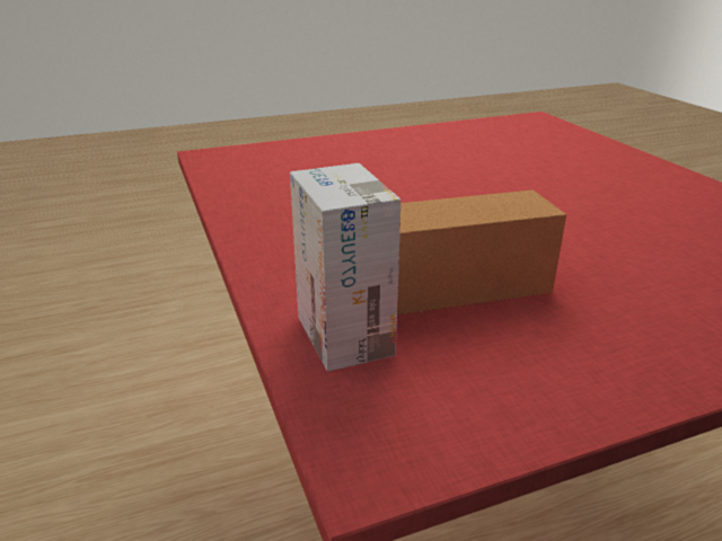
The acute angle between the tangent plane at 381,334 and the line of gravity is 0°.
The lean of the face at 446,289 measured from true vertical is 0°.
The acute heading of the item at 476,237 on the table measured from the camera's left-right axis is 14°.
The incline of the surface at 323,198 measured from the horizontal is 1°.
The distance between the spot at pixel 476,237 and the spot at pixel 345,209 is 23.2 cm.
